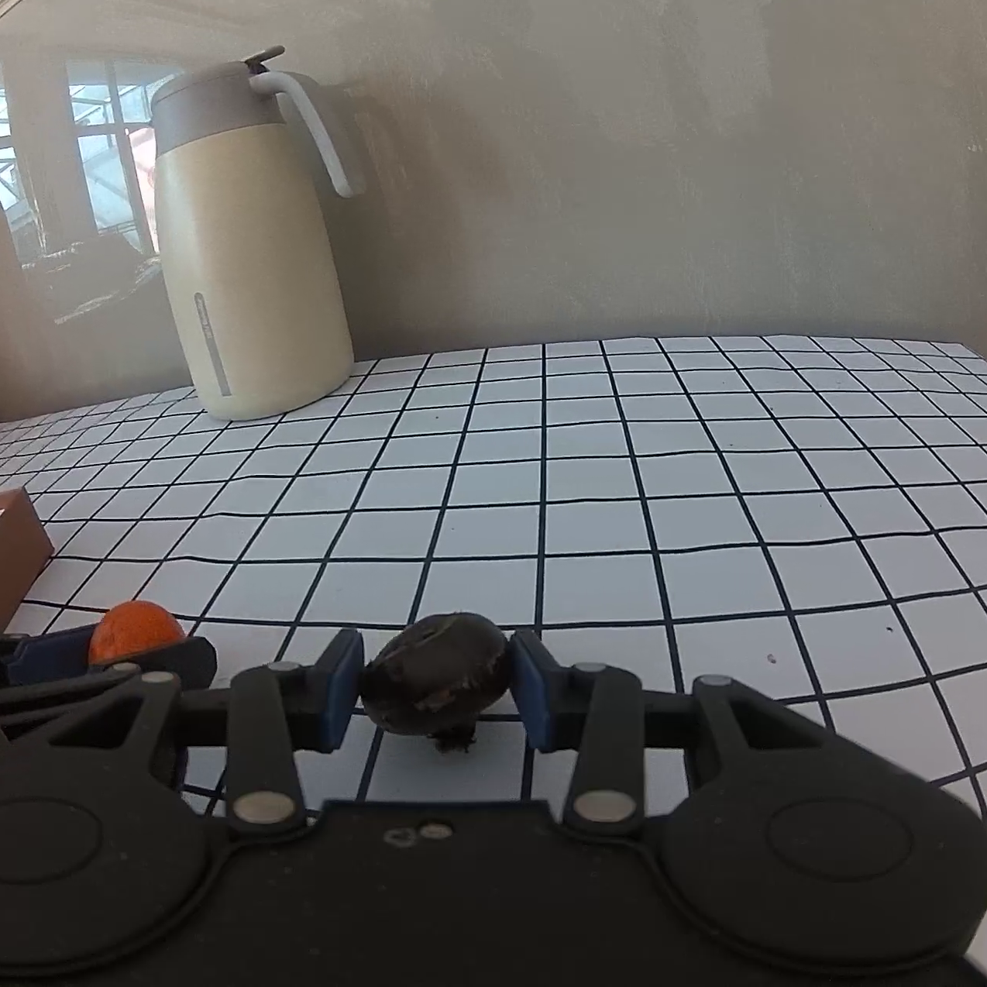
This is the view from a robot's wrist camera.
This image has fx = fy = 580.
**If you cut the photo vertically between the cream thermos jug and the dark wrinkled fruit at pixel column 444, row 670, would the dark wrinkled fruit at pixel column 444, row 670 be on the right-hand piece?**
yes

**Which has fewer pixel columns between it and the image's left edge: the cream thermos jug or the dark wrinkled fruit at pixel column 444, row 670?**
the cream thermos jug

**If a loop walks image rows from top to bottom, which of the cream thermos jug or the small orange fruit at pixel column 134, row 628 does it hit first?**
the cream thermos jug

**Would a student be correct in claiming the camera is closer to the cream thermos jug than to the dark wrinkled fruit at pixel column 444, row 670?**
no

